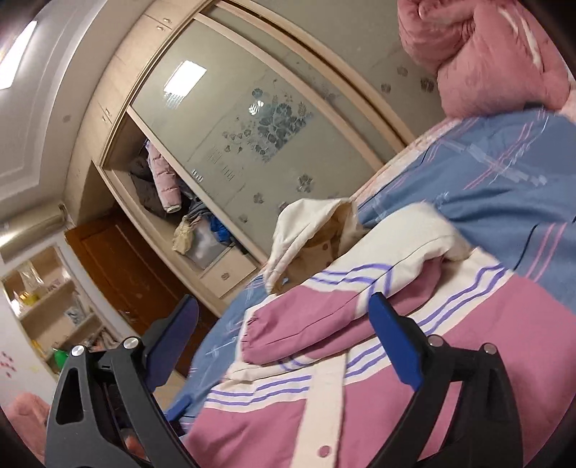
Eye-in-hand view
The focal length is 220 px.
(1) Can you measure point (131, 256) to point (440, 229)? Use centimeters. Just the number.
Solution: 255.0
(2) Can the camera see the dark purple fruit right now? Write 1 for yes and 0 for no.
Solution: 0
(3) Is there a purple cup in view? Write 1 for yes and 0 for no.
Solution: 0
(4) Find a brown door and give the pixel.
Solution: (119, 266)
